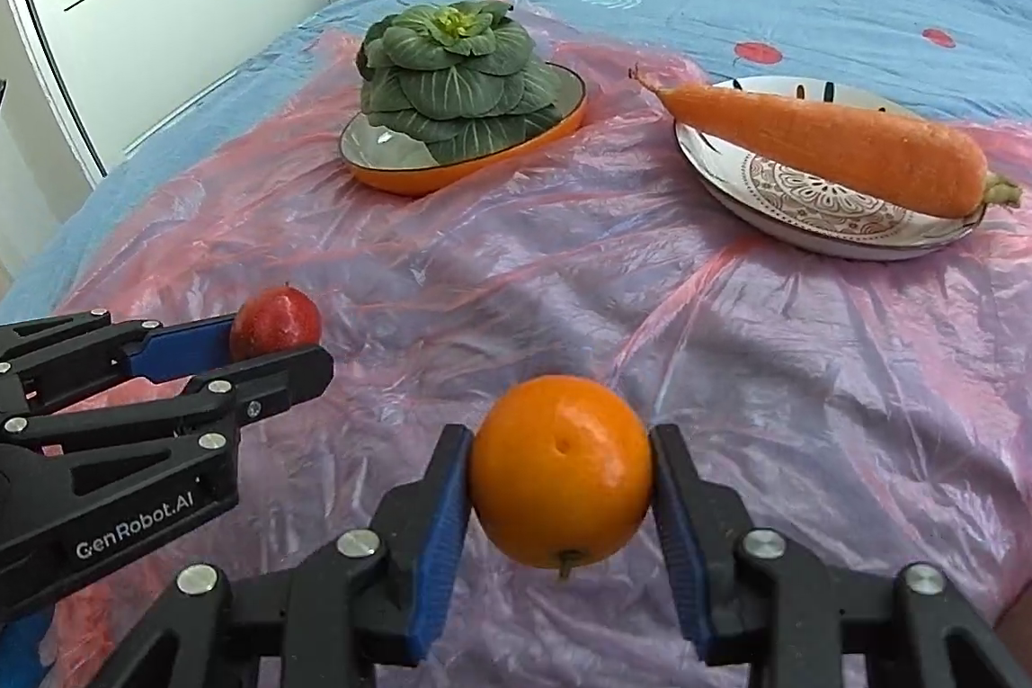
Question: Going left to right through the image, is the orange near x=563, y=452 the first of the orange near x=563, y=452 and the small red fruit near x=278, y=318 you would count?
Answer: no

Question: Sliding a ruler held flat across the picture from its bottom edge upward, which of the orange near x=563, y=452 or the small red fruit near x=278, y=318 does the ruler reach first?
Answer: the orange

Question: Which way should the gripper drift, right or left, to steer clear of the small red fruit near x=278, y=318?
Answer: right

